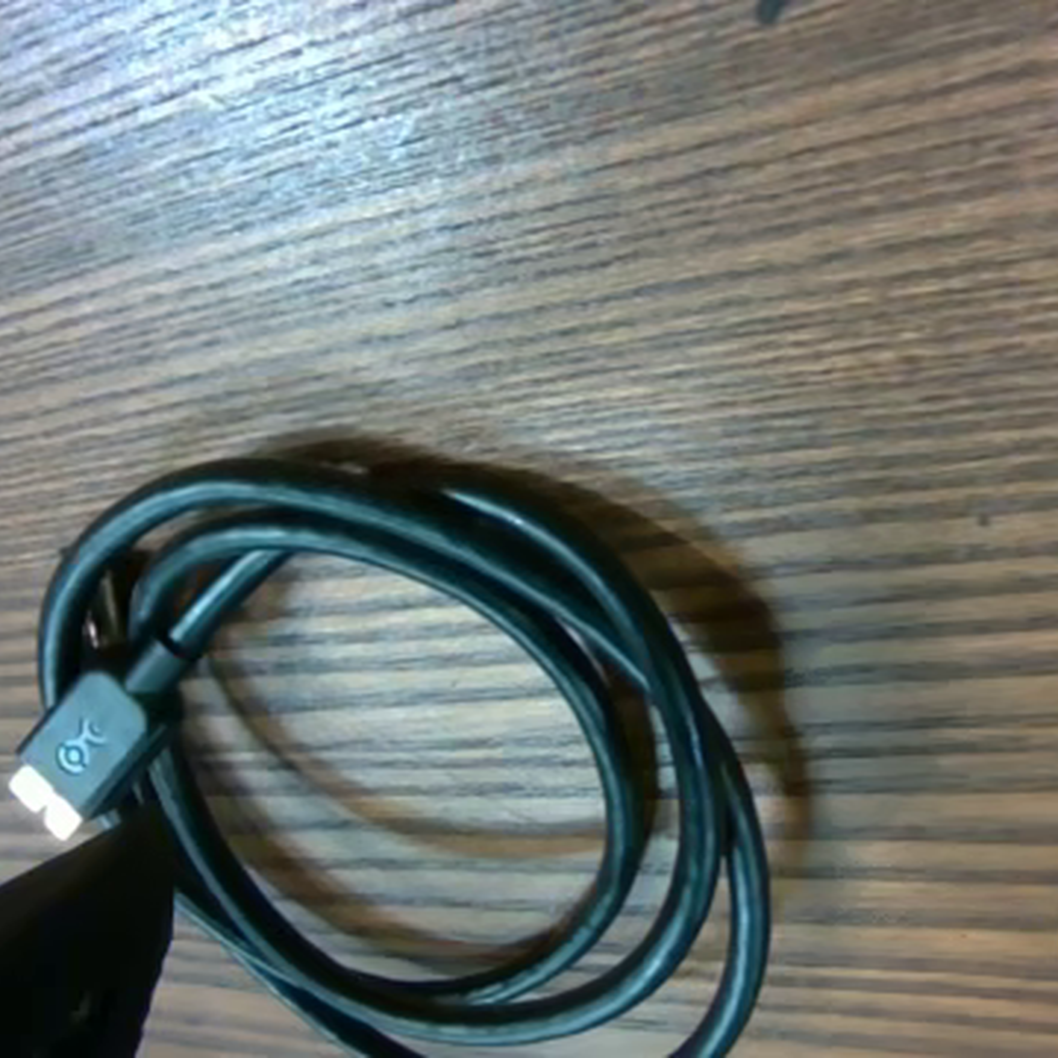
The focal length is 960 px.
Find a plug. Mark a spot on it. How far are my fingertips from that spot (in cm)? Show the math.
Where the fingertips would meet: at (632, 876), depth ~ 9.5 cm
Plug: at (86, 753), depth ~ 13.2 cm
Forward = object depth - fingertip depth = 13.2 - 9.5 = 3.7 cm
Right of the fingertips ~ -7.6 cm
Down from the fingertips ~ -0.3 cm
Straight-line distance = sqrt(forward**2 + right**2 + down**2) = sqrt(3.7**2 + (-7.6)**2 + (-0.3)**2) = 8.5 cm
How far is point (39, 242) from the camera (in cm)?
12.3
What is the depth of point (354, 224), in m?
0.110
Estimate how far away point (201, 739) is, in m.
0.161
